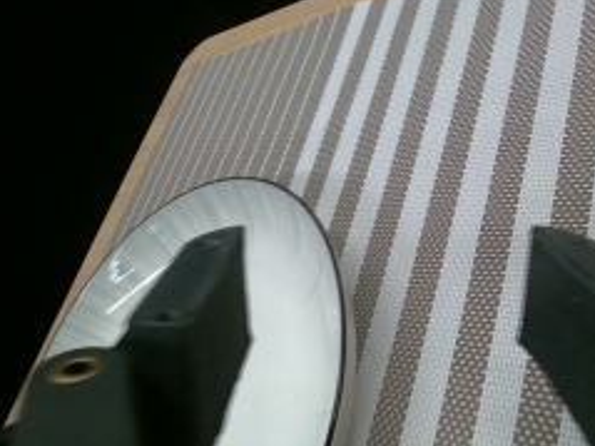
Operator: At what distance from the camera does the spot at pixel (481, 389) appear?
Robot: 0.15 m.
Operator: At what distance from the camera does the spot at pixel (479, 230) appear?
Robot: 0.18 m.
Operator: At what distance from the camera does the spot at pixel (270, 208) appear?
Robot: 0.22 m.
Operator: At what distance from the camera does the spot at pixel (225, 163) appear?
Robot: 0.31 m.
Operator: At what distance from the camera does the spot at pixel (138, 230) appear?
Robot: 0.26 m.
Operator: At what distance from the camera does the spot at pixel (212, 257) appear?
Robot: 0.09 m.
